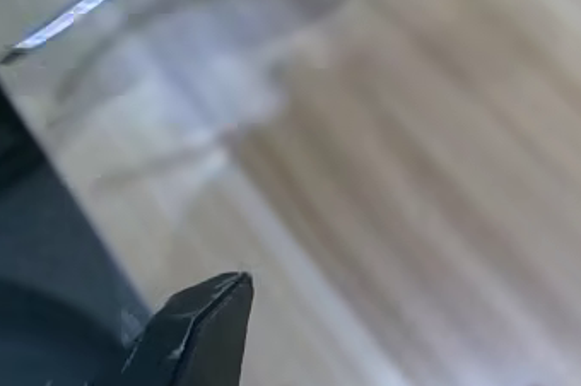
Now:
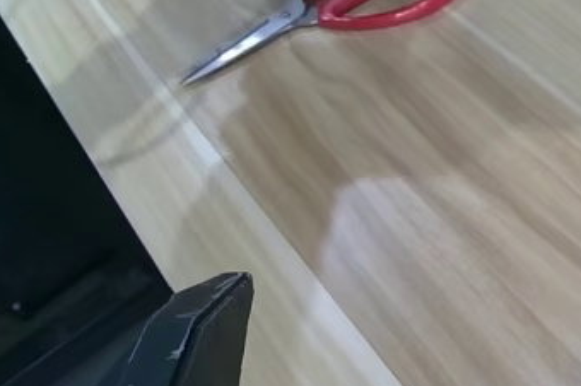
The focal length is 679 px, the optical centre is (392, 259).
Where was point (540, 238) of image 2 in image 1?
[391, 26]
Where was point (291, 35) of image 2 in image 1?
out of view
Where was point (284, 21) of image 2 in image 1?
out of view
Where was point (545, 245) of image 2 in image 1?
[396, 33]
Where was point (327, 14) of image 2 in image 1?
out of view
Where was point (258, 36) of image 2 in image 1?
out of view
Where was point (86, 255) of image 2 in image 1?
out of view
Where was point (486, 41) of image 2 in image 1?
out of view
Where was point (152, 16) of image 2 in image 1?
out of view
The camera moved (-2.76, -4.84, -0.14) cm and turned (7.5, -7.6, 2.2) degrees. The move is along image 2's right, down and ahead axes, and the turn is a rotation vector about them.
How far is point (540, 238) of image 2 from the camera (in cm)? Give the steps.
Same point in image 1: (391, 26)
Lens distortion: small
Without the rotation = (391, 26) rotated by (-7.5, 7.6, -2.2) degrees = (473, 119)
Shift in y = 119 - 238 = -119 px
Pixels from centre = 119 - 259 = -140 px
Depth = (focal length × move down - pixels from centre × move ahead) / shift = (679 × (-4.84) - (-140) × (-0.14)) / (-119) = (-3286.36 - 19.6) / (-119) = -3305.96 / (-119) = 27.8 cm
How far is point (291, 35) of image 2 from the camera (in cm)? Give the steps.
Same point in image 1: out of view, so can't triangulate
Estimated depth ≈ 36.3 cm
